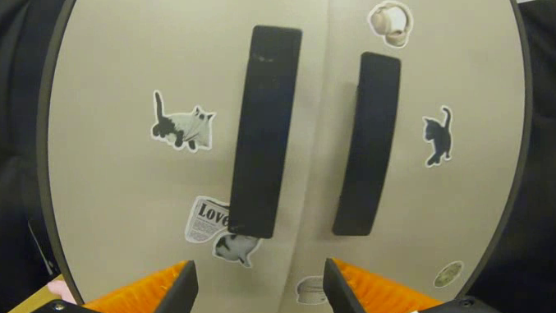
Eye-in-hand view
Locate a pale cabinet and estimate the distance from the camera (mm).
[149, 45], 163 mm
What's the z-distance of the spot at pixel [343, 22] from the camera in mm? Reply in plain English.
Looking through the camera, the spot at pixel [343, 22] is about 168 mm away.
